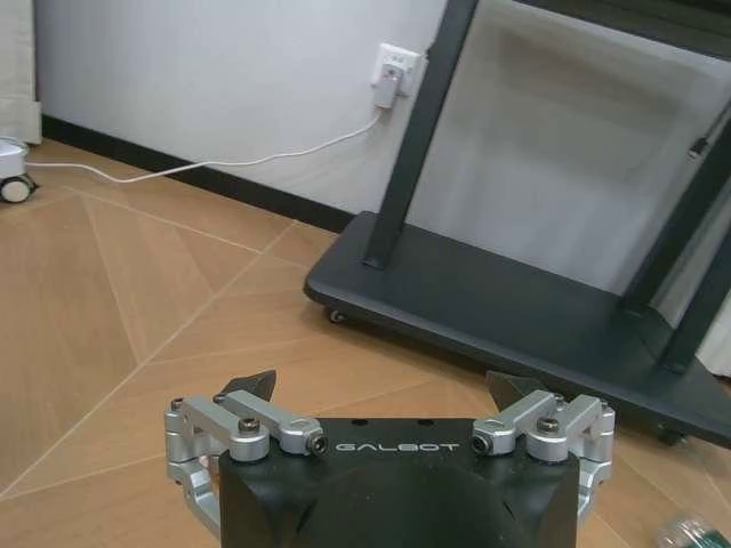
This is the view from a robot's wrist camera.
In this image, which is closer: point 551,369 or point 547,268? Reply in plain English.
Of point 551,369 and point 547,268, nearest the camera position is point 551,369.
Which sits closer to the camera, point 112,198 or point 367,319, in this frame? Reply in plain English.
The nearer to the camera, of point 112,198 and point 367,319, is point 367,319.
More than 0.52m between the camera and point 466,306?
yes
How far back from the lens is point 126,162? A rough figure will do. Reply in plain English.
The depth of point 126,162 is 1.10m.
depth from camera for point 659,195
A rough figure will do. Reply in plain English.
The distance between the camera and point 659,195 comes out to 0.92m.
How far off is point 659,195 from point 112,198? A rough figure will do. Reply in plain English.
Between point 112,198 and point 659,195, the distance is 1.14m.
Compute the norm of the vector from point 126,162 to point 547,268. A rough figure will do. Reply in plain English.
From point 126,162 to point 547,268 it is 1.05m.
